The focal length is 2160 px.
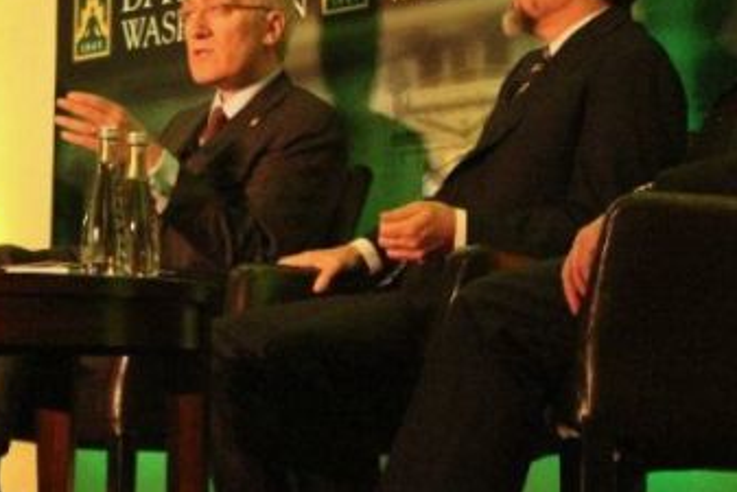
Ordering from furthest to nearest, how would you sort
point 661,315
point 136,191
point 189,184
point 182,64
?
point 182,64
point 189,184
point 136,191
point 661,315

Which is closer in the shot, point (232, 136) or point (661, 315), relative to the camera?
point (661, 315)

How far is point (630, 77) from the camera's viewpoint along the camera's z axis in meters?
3.64

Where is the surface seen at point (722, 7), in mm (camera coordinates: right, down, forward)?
(678, -456, 4141)

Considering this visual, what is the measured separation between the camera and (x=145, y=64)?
211 inches

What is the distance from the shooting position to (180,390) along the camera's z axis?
3.13 meters

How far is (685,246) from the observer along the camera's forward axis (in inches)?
106

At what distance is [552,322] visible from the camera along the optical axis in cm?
289

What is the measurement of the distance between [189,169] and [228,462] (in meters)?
0.79

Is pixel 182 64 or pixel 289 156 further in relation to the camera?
pixel 182 64

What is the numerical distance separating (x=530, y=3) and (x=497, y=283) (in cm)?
108

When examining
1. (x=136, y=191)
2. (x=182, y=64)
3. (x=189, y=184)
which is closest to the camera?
(x=136, y=191)

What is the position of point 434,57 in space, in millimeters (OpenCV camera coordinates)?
(142, -407, 4677)

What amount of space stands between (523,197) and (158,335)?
3.00 ft

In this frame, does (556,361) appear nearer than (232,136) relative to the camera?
Yes

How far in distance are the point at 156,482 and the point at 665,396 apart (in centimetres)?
280

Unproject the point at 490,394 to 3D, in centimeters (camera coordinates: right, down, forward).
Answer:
(16, 20, 289)

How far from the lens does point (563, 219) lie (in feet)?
11.5

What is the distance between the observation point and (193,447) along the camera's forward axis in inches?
123

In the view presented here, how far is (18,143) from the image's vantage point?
575 cm

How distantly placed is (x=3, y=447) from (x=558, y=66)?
4.11 ft

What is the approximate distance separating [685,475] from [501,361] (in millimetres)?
1442

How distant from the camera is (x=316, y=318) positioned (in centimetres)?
362
